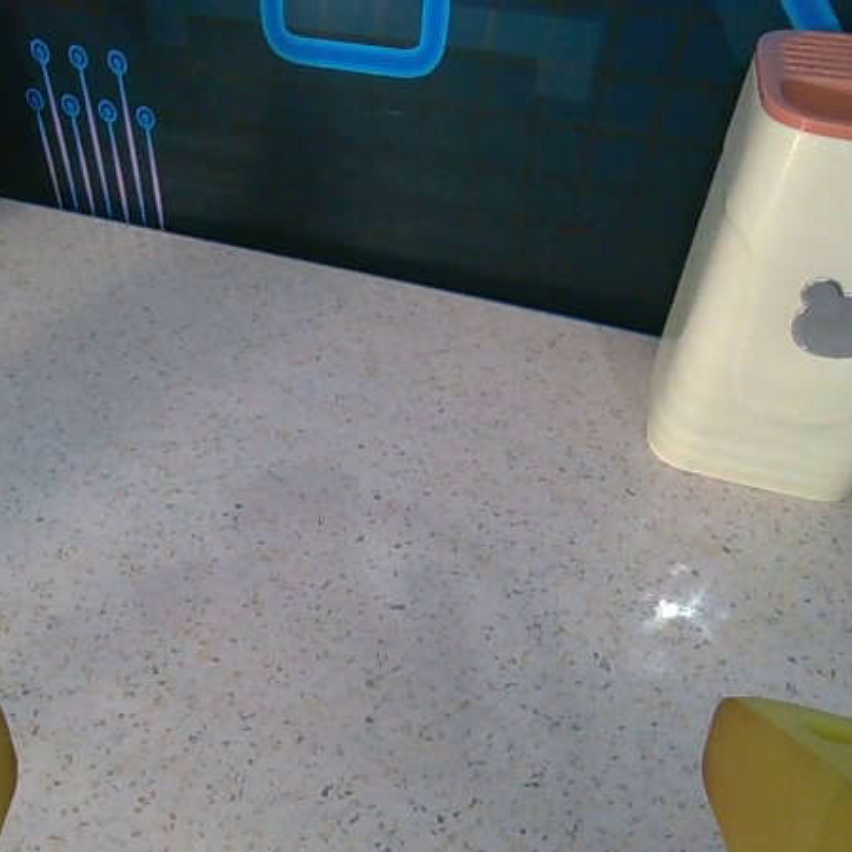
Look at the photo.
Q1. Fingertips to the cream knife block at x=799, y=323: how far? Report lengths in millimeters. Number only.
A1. 346

